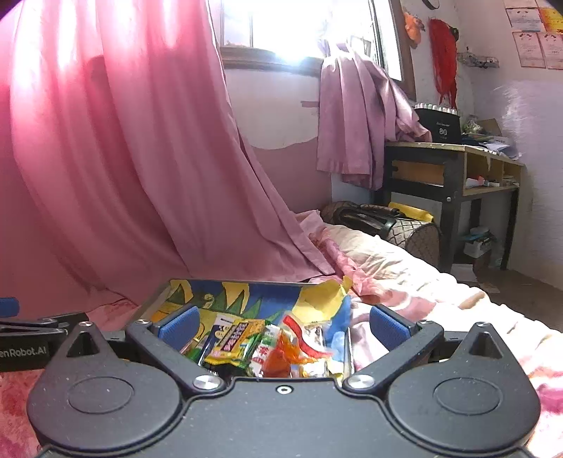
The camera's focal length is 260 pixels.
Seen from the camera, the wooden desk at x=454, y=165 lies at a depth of 0.657 m.
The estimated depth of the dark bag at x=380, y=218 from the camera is 0.688 m.
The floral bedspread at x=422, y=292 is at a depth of 0.414 m.
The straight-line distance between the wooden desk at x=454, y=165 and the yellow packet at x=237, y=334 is 0.749 m.
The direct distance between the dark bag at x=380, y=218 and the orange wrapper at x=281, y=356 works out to 0.519 m.
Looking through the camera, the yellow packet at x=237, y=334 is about 0.365 m away.
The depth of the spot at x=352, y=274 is 0.515 m.
